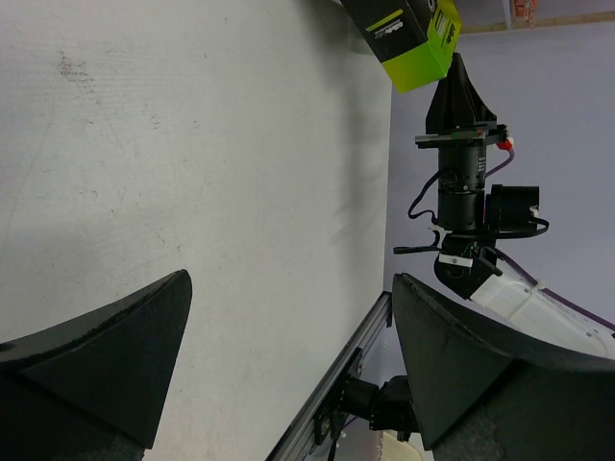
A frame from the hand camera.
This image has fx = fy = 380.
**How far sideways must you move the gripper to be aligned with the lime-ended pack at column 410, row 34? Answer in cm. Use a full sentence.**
The left-right offset of the lime-ended pack at column 410, row 34 with respect to the end effector is 10.3 centimeters right.

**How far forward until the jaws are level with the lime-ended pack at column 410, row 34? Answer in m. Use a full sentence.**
The gripper's remaining advance to be level with the lime-ended pack at column 410, row 34 is 0.302 meters.

